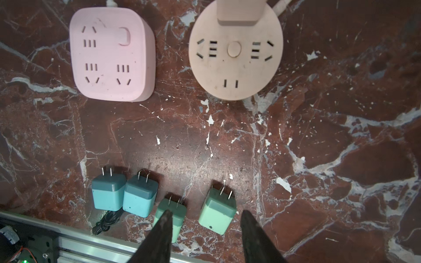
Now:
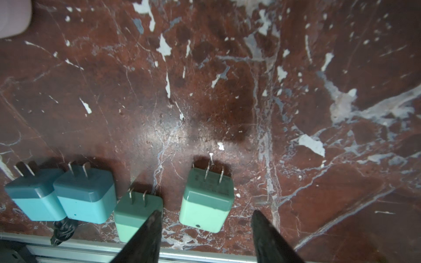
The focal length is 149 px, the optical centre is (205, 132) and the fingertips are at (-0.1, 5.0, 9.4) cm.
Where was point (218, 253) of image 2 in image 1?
out of view
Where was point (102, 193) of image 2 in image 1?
[152, 195]
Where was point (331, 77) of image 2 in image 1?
[292, 149]
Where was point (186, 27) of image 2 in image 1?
[223, 114]
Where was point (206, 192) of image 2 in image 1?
[220, 202]
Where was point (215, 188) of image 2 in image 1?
[225, 201]
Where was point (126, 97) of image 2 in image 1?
[183, 140]
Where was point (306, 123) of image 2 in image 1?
[280, 171]
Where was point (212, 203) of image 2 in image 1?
[223, 210]
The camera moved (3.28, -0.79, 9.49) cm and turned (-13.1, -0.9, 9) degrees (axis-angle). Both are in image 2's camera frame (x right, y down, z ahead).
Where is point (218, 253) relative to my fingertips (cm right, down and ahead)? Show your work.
Match in image 1: out of view, so can't triangulate
Depth ≈ 19.1 cm
Right of the camera ≈ 1.7 cm
Down from the camera ≈ 14.7 cm
Offset = (right, down, depth) - fingertips = (1.7, 14.7, 19.1) - (-0.1, 5.0, 9.4) = (1.8, 9.7, 9.7) cm
Would closing now pinch that exact spot? no
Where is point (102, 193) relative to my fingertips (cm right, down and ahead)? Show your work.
Match in image 1: (152, 195)
Lens distortion: small
With the camera's turn undone = (152, 195) rotated by (13.1, 0.9, -9) degrees = (165, 164)
Shift in x = 165 - 102 = 63 px
Pixels from centre = 165 - 205 = -40 px
Depth = (focal length * move right - pixels from centre * move ahead) / shift = (149 * 3.28 - (-40) * 9.49) / 63 = (488.72 - (-379.6)) / 63 = 868.32 / 63 = 13.8 cm
Right of the camera ≈ -9.6 cm
Down from the camera ≈ 5.3 cm
Offset = (right, down, depth) - fingertips = (-9.6, 5.3, 13.8) - (-0.1, 5.0, 9.4) = (-9.5, 0.3, 4.4) cm
Would closing now pinch that exact spot? no
